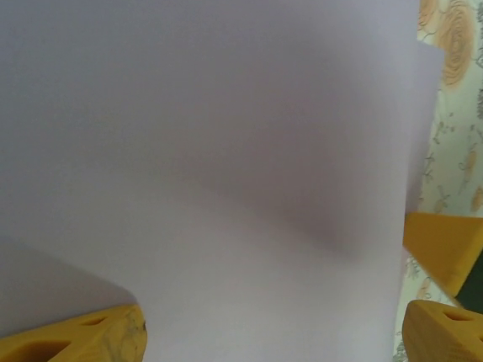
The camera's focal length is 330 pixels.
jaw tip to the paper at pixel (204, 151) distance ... 51mm.
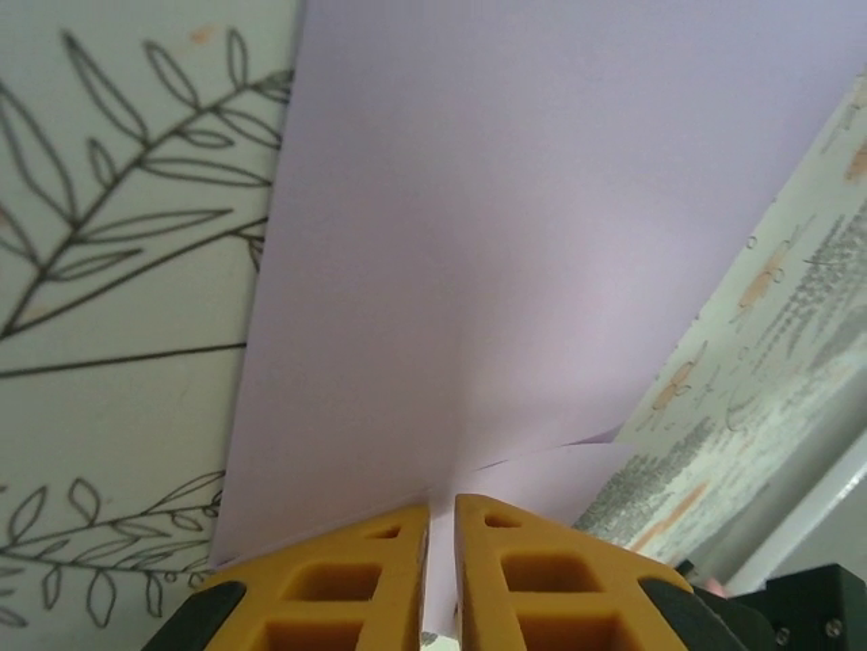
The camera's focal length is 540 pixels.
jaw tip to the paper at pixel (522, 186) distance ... 61mm.
